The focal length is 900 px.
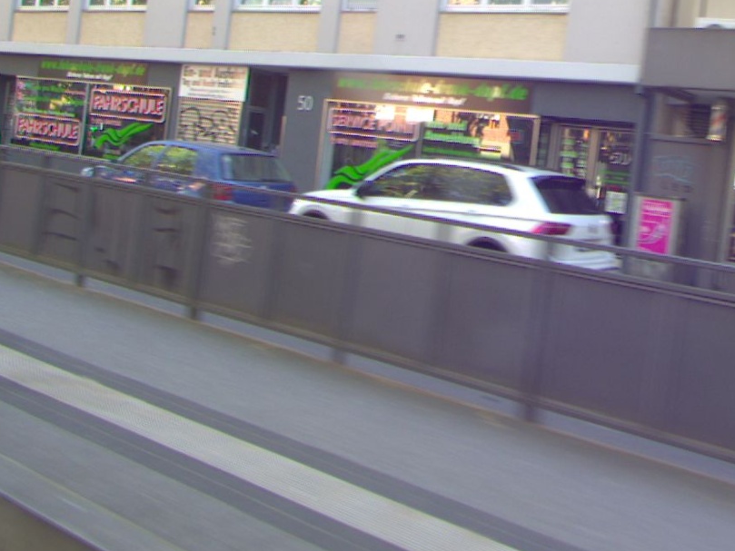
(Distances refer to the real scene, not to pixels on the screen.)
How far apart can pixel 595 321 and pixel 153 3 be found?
67.5 ft

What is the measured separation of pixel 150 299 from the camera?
7240mm

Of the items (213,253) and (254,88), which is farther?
(254,88)

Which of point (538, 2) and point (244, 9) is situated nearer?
point (538, 2)

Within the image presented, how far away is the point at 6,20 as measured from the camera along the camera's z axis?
2773 centimetres

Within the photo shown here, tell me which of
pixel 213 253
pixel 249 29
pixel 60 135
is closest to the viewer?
pixel 213 253

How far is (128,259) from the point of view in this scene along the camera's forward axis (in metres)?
7.21

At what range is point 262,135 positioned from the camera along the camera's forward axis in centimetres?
2127

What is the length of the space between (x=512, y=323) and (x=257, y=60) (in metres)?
16.4

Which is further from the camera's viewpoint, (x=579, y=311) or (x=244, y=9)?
(x=244, y=9)

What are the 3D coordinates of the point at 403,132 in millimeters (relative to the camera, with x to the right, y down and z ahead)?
(725, -2688, 17675)

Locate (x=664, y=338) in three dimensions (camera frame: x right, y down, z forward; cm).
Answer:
(140, 30, 411)

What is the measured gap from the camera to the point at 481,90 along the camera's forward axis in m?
16.1

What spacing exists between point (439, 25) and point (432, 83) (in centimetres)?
105

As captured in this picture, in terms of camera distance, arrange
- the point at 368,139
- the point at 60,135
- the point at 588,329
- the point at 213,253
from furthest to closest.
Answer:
the point at 60,135
the point at 368,139
the point at 213,253
the point at 588,329

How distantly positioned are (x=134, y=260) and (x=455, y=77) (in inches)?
413

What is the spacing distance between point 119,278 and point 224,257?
1207 millimetres

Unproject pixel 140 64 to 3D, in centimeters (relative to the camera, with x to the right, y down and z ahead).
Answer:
(-546, -506, 2365)

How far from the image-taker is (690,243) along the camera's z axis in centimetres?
1334

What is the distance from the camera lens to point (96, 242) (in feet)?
24.7

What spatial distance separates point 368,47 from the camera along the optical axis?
18.1 m

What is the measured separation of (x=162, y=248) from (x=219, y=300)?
72cm

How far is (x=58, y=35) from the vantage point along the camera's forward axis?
26057 millimetres
